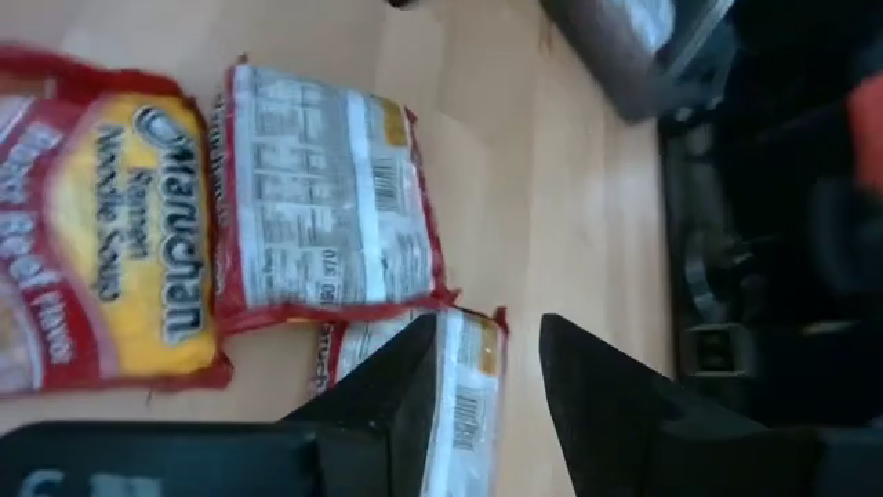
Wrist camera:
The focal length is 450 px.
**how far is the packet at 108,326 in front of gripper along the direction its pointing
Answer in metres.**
Around 0.042 m

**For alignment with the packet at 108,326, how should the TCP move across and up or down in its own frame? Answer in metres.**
0.130 m to the left, 0.023 m down

